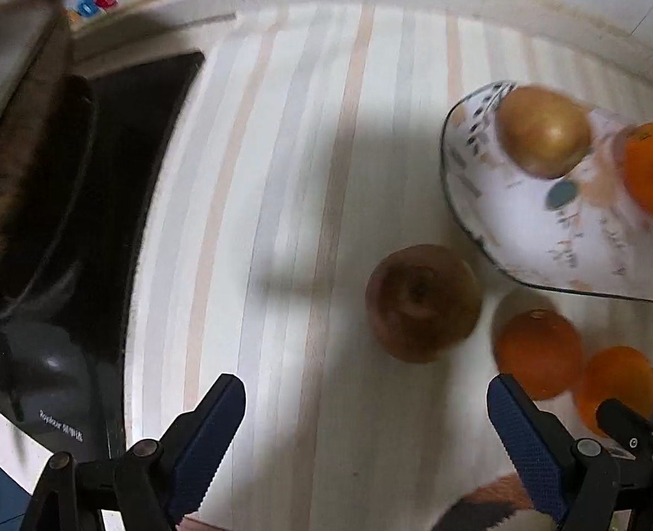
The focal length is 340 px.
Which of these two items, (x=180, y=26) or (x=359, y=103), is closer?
(x=359, y=103)

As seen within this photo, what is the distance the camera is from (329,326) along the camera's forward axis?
0.673 ft

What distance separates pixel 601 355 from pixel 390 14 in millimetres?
336

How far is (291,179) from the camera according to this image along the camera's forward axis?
0.228 metres

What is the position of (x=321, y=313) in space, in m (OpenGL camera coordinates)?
(-0.003, -0.029, -0.207)

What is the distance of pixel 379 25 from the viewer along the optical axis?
253 millimetres

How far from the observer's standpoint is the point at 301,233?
0.219 m

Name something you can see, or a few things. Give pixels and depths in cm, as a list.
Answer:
- brown apple [423,303]: 14.8 cm
- black stove [129,172]: 24.2 cm

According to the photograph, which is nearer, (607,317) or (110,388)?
(607,317)

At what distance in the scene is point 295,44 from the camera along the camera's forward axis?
0.256 meters

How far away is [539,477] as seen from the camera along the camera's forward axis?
2.38 inches

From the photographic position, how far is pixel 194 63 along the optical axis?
262 millimetres

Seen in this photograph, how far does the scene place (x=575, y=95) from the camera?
223mm

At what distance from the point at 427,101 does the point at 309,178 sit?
0.110 m

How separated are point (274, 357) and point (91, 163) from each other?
9.63 inches

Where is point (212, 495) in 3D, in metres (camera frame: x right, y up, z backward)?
(-0.084, -0.157, -0.189)

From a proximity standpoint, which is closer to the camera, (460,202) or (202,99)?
(460,202)

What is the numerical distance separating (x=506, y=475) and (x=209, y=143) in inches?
12.62
